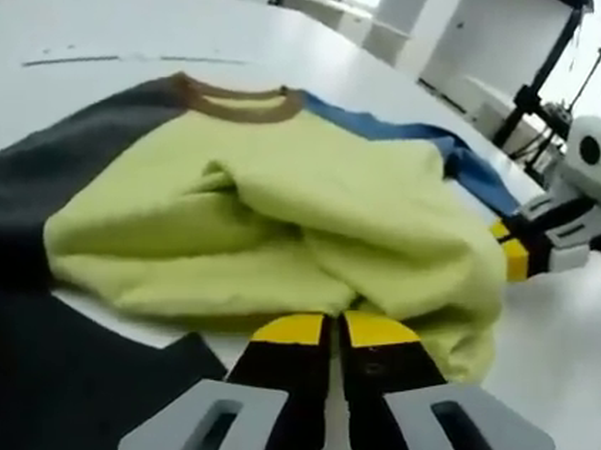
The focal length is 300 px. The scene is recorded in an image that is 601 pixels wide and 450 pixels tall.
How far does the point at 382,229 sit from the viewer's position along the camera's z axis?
12.7 cm

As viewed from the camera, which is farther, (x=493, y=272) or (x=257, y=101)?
(x=257, y=101)

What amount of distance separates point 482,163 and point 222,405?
376 millimetres

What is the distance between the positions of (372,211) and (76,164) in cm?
16.5

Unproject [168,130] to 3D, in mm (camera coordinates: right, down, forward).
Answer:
(-95, -63, 192)

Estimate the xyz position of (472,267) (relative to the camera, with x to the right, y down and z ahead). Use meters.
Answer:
(0.076, 0.021, 0.120)

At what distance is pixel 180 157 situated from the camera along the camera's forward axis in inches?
7.09

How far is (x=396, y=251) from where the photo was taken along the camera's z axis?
12.9 centimetres

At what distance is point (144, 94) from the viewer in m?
0.201

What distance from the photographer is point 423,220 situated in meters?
0.133

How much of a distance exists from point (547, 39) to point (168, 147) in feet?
15.510

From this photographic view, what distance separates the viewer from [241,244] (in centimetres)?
13.6

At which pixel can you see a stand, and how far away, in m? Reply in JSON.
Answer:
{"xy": [536, 77], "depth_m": 0.512}

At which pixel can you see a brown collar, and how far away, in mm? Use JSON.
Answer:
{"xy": [239, 103], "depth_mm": 253}

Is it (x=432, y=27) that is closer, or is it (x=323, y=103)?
(x=323, y=103)

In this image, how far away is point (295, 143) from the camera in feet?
0.770

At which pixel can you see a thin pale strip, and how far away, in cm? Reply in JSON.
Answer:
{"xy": [150, 59], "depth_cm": 26.8}

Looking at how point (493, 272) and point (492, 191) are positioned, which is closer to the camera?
point (493, 272)

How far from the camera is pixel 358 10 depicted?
8.511ft

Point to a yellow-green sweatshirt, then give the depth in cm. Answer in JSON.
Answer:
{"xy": [294, 205], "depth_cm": 12.7}

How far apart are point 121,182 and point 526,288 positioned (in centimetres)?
30.9
